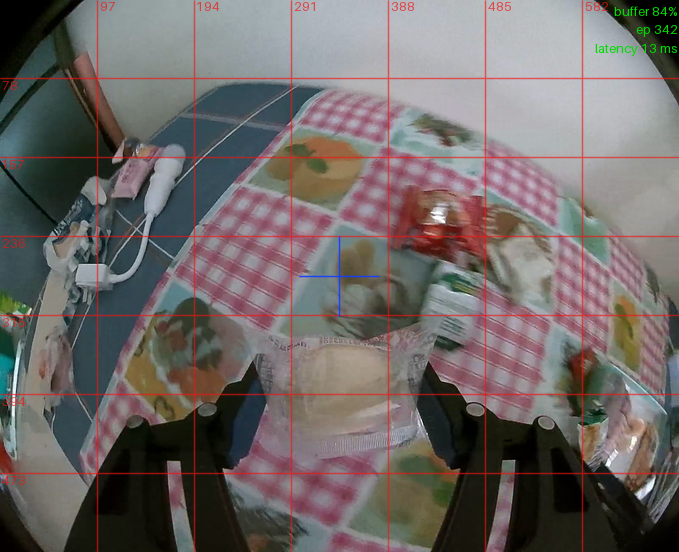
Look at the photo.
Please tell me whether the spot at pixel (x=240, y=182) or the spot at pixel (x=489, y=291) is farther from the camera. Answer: The spot at pixel (x=240, y=182).
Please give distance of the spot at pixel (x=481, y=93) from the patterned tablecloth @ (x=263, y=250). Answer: 14.2 inches.
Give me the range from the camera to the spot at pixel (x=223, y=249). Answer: 9.2 inches.
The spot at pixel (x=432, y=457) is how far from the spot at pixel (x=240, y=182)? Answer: 13.0 inches.
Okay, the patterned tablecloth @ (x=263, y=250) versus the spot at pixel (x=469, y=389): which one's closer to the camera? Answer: The spot at pixel (x=469, y=389).
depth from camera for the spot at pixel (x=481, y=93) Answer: 9.7 inches.
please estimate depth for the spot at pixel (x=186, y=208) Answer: 10.1 inches.
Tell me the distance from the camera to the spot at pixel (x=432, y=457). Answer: 6.4 inches.
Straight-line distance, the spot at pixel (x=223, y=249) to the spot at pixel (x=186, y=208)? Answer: 3.6 inches.
